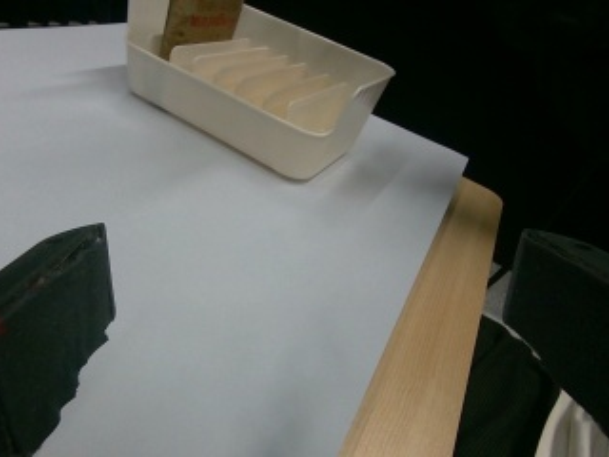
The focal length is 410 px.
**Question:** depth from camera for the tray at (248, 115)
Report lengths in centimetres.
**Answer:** Approx. 33.7 cm.

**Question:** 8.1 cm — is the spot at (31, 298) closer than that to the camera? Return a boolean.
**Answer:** True

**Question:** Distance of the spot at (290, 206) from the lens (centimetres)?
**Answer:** Approx. 33.0 cm.

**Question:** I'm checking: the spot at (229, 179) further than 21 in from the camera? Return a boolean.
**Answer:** False

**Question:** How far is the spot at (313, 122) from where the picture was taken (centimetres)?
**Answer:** Approx. 37.4 cm.

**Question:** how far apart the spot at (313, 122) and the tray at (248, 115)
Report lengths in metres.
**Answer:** Approx. 0.065 m.

